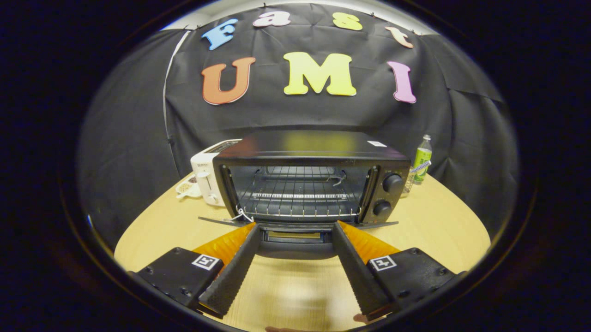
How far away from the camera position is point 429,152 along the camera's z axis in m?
0.381

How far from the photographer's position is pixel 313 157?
208mm

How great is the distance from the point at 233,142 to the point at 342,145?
13.99 inches

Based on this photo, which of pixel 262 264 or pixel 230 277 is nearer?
pixel 230 277

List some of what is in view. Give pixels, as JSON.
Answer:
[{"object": "door handle", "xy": [295, 250]}]

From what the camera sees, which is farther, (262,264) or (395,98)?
(395,98)

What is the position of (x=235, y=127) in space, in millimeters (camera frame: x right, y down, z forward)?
(-308, -244, 653)

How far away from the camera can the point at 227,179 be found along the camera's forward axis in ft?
0.779

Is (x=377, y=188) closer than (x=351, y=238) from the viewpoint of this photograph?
No

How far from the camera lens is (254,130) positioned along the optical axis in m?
0.659

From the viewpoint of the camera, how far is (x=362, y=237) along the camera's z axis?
4.26 inches

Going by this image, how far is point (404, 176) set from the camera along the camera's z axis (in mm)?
208

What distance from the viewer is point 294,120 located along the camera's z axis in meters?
0.644

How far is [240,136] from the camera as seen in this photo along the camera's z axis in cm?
66.7

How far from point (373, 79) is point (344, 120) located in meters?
0.333

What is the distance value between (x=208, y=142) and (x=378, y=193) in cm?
78.5

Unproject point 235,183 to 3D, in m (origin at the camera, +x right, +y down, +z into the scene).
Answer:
(-0.118, 0.023, 0.259)

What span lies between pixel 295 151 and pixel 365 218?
194 millimetres
